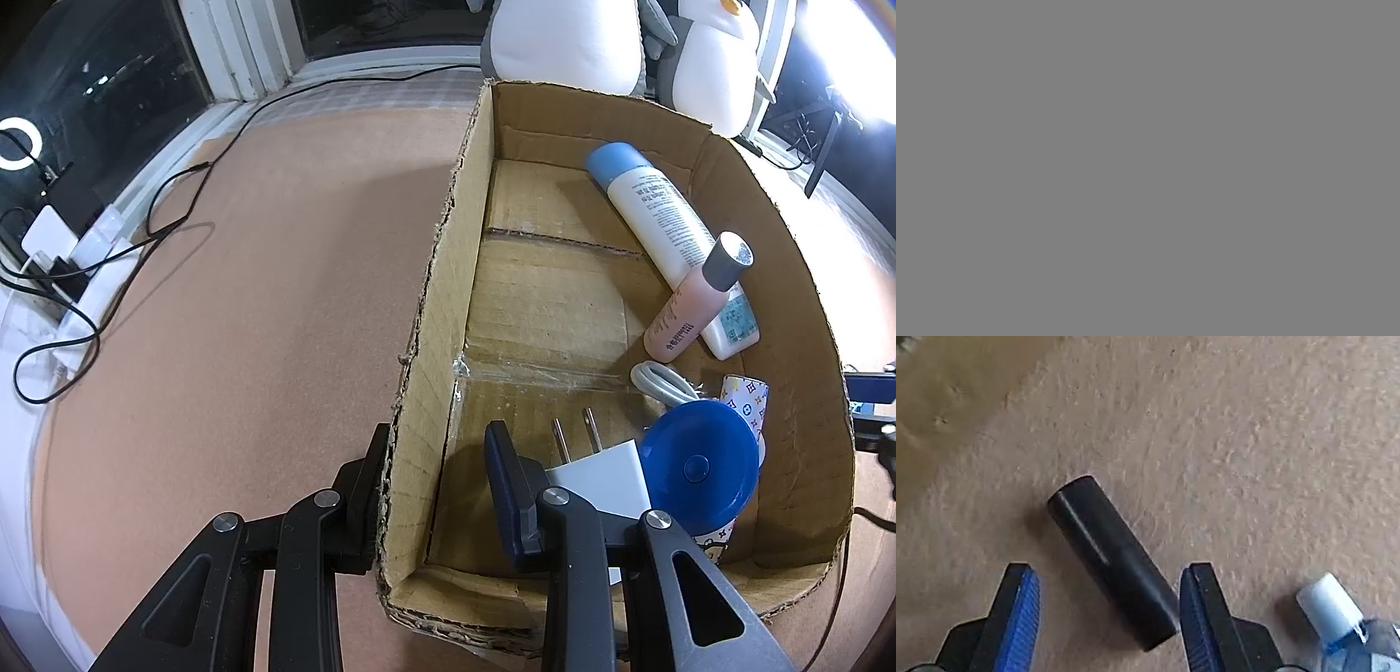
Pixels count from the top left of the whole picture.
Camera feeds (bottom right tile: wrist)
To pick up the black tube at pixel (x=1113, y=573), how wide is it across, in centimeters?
1.6 centimeters

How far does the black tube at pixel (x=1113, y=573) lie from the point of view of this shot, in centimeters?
14.2 centimeters

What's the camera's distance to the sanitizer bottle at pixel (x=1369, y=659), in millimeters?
125 millimeters

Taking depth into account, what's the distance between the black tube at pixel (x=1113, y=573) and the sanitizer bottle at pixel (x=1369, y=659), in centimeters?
7.6 centimeters

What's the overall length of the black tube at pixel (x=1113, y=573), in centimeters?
5.2 centimeters

